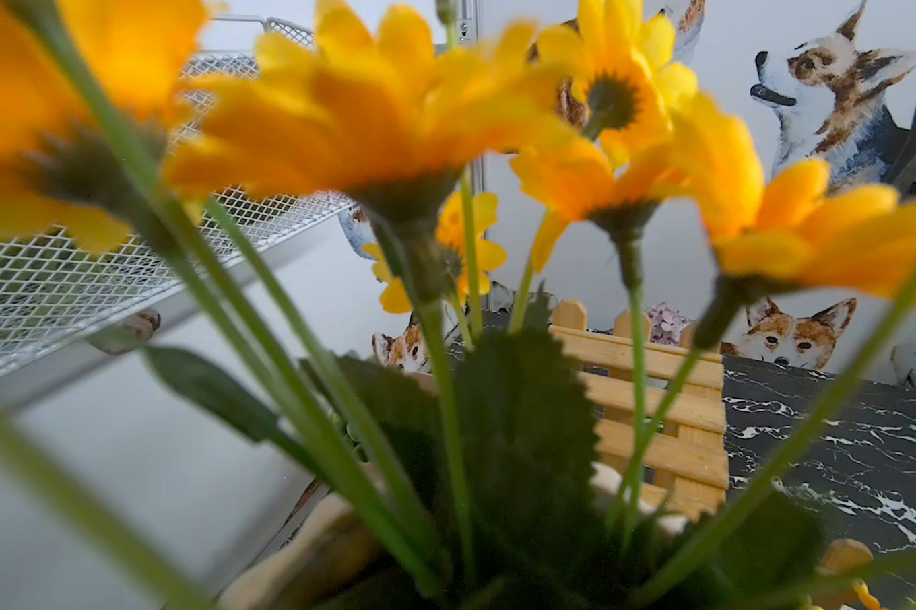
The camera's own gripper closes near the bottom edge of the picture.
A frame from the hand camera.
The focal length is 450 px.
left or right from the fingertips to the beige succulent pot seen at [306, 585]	left
